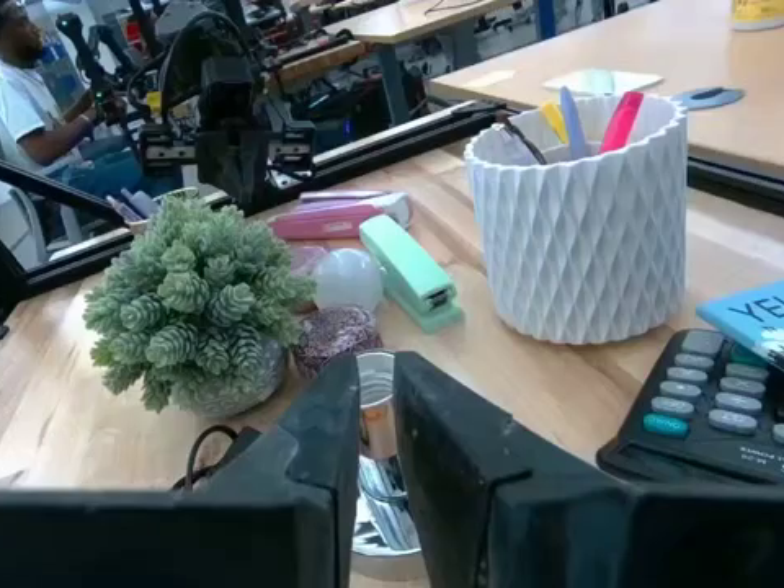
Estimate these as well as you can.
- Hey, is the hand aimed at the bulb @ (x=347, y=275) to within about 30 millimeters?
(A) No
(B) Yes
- (A) No
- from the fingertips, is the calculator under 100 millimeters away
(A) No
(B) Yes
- (A) No
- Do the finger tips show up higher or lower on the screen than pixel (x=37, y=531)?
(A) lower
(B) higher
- (B) higher
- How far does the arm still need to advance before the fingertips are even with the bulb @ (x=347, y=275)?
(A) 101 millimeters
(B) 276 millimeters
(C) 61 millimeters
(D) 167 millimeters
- (B) 276 millimeters
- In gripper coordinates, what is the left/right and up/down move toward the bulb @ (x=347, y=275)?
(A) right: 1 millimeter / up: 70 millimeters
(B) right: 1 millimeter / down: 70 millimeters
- (B) right: 1 millimeter / down: 70 millimeters
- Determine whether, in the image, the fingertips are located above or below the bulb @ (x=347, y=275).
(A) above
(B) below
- (B) below
